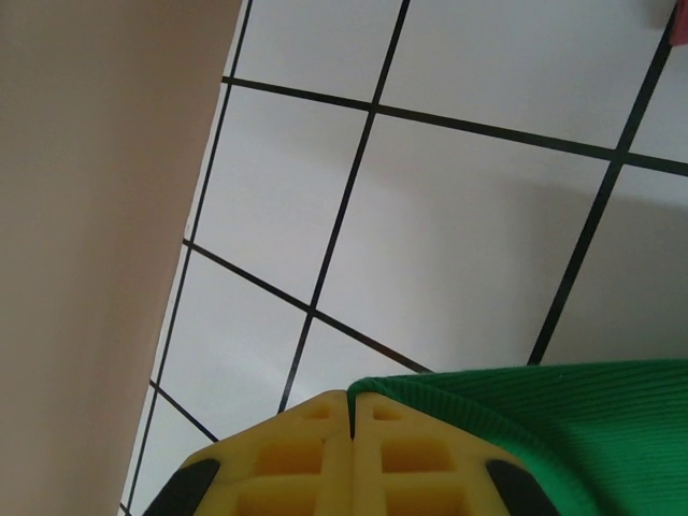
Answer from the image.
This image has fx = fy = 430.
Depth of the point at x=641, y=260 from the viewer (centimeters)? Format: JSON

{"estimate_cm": 13.7}

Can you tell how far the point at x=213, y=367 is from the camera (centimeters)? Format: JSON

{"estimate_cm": 24.9}

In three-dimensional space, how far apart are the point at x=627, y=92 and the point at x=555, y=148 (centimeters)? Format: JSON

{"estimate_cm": 2.7}

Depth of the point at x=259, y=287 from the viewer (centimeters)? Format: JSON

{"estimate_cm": 22.9}

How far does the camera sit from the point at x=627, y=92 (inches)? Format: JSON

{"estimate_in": 5.5}

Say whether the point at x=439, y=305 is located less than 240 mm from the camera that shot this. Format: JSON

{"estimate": true}

